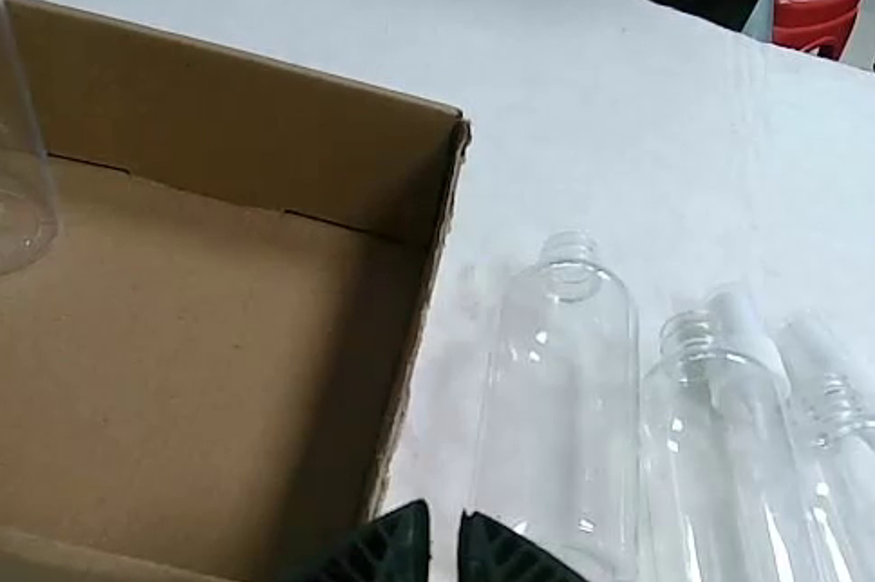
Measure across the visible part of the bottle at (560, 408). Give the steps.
Real size ~ 4.7 cm
Opposite edges: (483, 408), (637, 408)
Size in pixels = 637 - 483 = 154 px
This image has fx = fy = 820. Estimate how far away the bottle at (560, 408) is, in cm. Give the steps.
Distance = focal length * real size / size in pixels = 820 * 4.7 / 154 = 25.0 cm
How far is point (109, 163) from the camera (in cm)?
25.7
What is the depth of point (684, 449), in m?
0.243
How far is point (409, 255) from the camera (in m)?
0.262
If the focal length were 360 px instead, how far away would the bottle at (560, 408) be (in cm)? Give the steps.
Distance = focal length * real size / size in pixels = 360 * 4.7 / 154 = 11.0 cm
